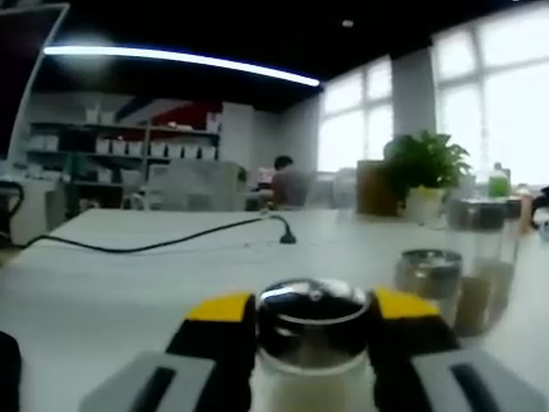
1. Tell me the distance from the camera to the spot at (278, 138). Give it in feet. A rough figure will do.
About 19 ft
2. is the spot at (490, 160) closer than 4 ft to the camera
No
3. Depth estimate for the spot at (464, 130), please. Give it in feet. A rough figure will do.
About 7 ft
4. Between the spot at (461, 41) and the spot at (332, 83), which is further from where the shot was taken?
The spot at (332, 83)
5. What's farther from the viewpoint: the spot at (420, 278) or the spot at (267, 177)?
The spot at (267, 177)
